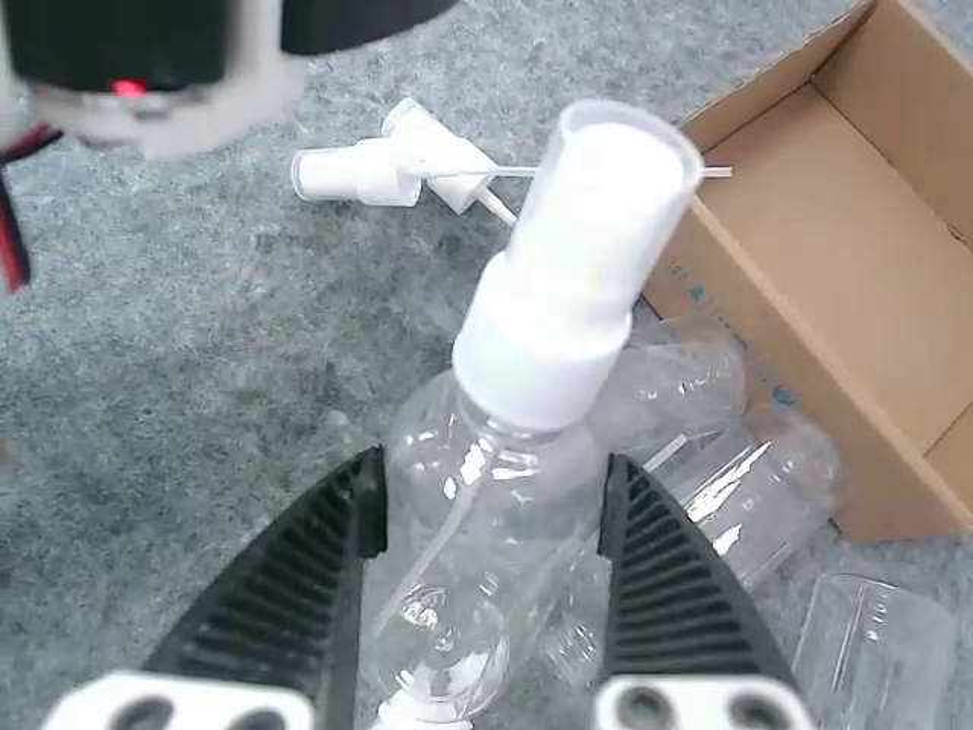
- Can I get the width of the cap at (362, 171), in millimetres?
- 19 millimetres
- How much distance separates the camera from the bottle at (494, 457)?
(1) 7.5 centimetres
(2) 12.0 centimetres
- 2
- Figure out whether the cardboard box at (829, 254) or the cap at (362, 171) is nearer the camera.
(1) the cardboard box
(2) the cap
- 2
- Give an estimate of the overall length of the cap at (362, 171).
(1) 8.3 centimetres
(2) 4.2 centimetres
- 2
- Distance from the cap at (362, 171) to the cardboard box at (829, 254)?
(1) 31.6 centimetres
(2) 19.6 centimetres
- 2
